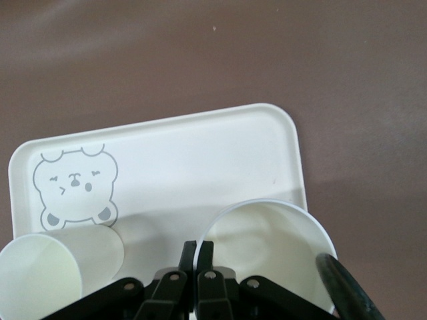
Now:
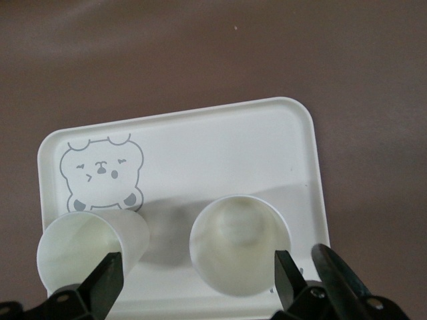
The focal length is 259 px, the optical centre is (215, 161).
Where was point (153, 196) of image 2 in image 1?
[128, 210]
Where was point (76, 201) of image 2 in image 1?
[49, 214]
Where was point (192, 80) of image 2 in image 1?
[168, 86]
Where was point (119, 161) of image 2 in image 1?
[93, 173]
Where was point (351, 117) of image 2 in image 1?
[340, 124]
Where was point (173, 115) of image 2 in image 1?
[147, 123]
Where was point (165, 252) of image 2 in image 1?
[141, 270]
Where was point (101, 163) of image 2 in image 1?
[74, 175]
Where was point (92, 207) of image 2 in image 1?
[66, 221]
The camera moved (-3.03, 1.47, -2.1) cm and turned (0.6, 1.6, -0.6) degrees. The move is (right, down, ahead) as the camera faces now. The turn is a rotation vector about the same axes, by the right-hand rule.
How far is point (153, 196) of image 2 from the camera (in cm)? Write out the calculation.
Match in image 1: (128, 210)
Lens distortion: small
Corrected for the turn = (128, 210) rotated by (-0.6, -1.6, 0.6) degrees = (119, 212)
Disparity in x = 119 - 153 = -34 px
Pixels from centre = 119 - 215 = -96 px
Depth = (focal length × move right - pixels from centre × move ahead) / disparity = (259 × (-3.03) - (-96) × (-2.1)) / (-34) = (-784.77 - 201.6) / (-34) = -986.37 / (-34) = 29.0 cm
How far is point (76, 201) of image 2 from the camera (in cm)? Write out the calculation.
Match in image 1: (49, 214)
Lens distortion: small
Corrected for the turn = (49, 214) rotated by (-0.6, -1.6, 0.6) degrees = (38, 216)
Disparity in x = 38 - 76 = -38 px
Pixels from centre = 38 - 215 = -177 px
Depth = (focal length × move right - pixels from centre × move ahead) / disparity = (259 × (-3.03) - (-177) × (-2.1)) / (-38) = (-784.77 - 371.7) / (-38) = -1156.47 / (-38) = 30.4 cm
